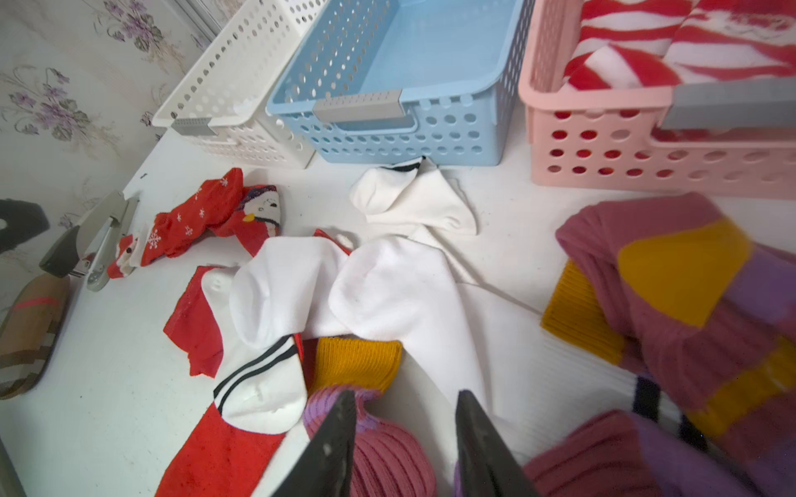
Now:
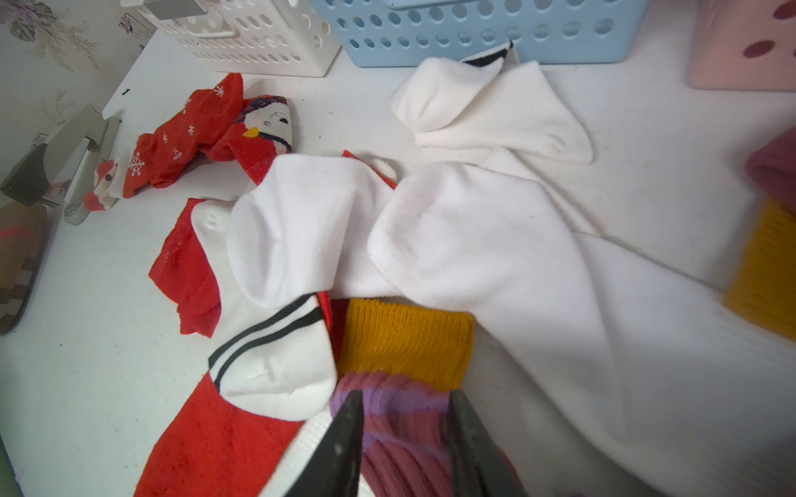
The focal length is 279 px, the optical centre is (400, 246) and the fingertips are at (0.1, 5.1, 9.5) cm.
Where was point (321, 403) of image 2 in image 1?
[296, 417]
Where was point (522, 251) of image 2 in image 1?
[426, 298]
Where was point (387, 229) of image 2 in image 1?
[341, 287]
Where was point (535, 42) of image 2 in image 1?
[440, 154]
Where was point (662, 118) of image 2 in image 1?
[519, 204]
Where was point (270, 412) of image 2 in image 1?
[259, 429]
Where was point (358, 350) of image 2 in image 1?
[324, 375]
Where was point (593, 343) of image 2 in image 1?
[468, 358]
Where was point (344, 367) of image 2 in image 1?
[313, 388]
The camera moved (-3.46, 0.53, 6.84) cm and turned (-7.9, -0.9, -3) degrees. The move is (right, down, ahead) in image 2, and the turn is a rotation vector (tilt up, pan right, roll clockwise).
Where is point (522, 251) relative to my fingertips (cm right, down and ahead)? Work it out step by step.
Same point in image 1: (426, 298)
Lens distortion: small
With the camera's turn undone = (426, 298) rotated by (7.9, 0.9, 3) degrees = (428, 260)
Parallax in x = 428 − 522 = -94 px
Pixels from centre = 428 − 400 = 28 px
Depth = (focal length × move right − pixels from centre × move ahead) / parallax = (279 × (-3.46) − 28 × 6.84) / (-94) = (-965.34 − 191.52) / (-94) = -1156.86 / (-94) = 12.3 cm
Right of the camera = (x − centre x) × depth / focal length = (522 − 400) × 12.3 / 279 = 5.4 cm
Down from the camera = (y − centre y) × depth / focal length = (251 − 246) × 12.3 / 279 = 0.2 cm
Offset = (right, down, depth) − fingertips = (5.4, 0.2, 12.3) − (0.1, 5.1, 9.5) = (5.3, -4.9, 2.8) cm
Between the fingers? no
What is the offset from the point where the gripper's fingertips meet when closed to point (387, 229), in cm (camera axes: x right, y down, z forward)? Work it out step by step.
Same point in image 1: (341, 287)
Lens distortion: small
With the camera's turn undone = (341, 287) rotated by (7.9, 0.9, 3) degrees = (345, 245)
Parallax in x = 345 − 387 = -42 px
Pixels from centre = 345 − 400 = -55 px
Depth = (focal length × move right − pixels from centre × move ahead) / parallax = (279 × (-3.46) − (-55) × 6.84) / (-42) = (-965.34 − (-376.2)) / (-42) = -589.14 / (-42) = 14.0 cm
Right of the camera = (x − centre x) × depth / focal length = (387 − 400) × 14.0 / 279 = -0.7 cm
Down from the camera = (y − centre y) × depth / focal length = (229 − 246) × 14.0 / 279 = -0.9 cm
Offset = (right, down, depth) − fingertips = (-0.7, -0.9, 14.0) − (0.1, 5.1, 9.5) = (-0.8, -6.0, 4.5) cm
Between the fingers? no
